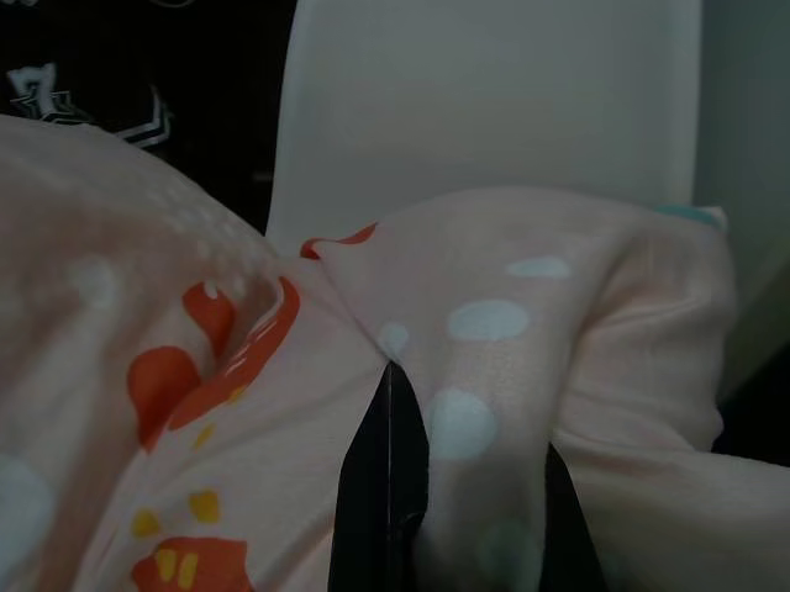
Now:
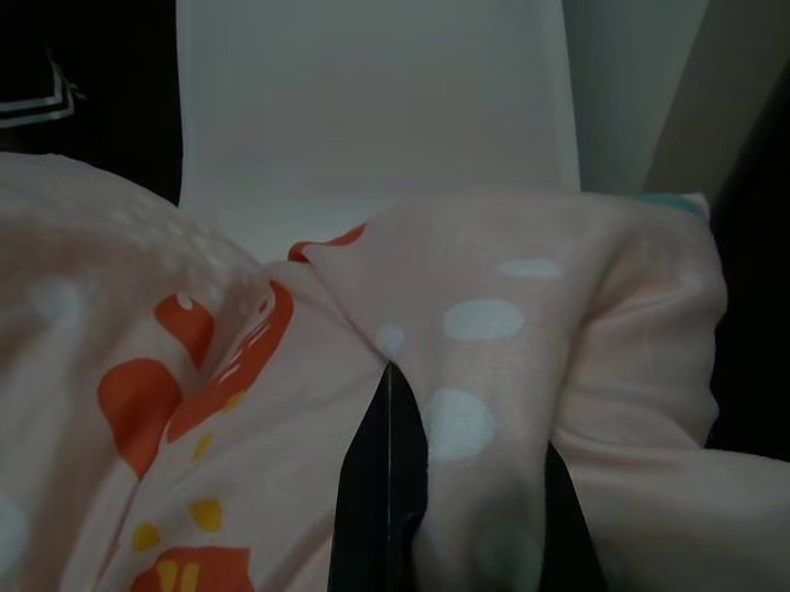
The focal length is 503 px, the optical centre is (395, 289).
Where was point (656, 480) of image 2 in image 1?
moved
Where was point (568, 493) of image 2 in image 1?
on the gripper
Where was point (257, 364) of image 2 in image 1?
moved
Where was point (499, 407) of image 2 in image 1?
moved
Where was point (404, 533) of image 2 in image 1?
on the gripper
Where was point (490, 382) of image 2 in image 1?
moved
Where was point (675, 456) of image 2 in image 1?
on the gripper
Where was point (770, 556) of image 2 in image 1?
on the gripper
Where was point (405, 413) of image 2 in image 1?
on the gripper
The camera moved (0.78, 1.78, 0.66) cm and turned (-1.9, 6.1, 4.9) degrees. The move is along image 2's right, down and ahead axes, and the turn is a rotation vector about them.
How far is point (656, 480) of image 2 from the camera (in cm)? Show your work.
Same point in image 1: it moved, so can't triangulate
Depth by eye ≈ 8.8 cm
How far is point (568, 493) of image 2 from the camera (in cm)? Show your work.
Same point in image 1: it moves with the camera, so can't triangulate
Depth by eye ≈ 6.8 cm
